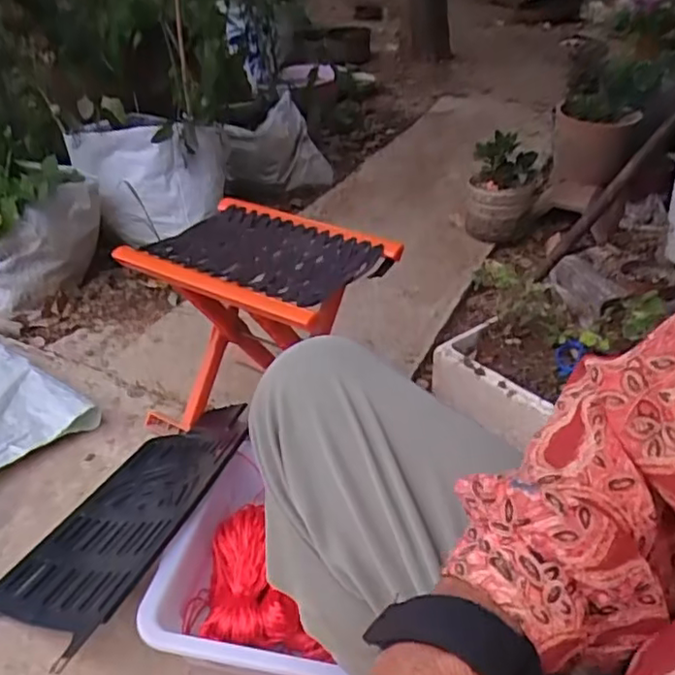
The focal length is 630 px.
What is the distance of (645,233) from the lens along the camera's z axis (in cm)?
161.7

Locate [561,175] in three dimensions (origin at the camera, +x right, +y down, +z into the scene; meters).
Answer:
(0.574, -0.417, 1.614)

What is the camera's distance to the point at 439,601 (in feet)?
0.793

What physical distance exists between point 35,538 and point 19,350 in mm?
520

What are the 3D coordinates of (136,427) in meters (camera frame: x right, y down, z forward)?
(-0.345, 0.154, 1.079)

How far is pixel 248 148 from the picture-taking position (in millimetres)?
1873

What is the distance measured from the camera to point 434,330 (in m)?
1.328

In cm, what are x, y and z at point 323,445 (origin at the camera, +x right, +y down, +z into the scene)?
(-0.9, 7.1, 41.3)

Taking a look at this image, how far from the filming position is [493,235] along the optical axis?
5.180ft

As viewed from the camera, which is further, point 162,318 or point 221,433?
point 162,318

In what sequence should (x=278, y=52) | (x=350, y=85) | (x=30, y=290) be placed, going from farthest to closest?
1. (x=350, y=85)
2. (x=278, y=52)
3. (x=30, y=290)

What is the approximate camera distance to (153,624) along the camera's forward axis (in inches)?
25.96

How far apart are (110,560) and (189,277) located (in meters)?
0.365

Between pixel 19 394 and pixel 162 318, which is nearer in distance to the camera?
pixel 19 394

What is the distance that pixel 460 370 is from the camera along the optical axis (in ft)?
3.509

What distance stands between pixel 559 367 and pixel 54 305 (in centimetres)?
107.3

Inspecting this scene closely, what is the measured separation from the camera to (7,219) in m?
1.327

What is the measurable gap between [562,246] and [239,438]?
74.1 cm

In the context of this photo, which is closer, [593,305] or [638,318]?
[638,318]

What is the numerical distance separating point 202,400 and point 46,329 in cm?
53.8

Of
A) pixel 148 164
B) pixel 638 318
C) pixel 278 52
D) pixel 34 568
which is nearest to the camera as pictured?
pixel 34 568

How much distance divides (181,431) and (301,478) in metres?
0.655

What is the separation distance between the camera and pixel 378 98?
2699 millimetres
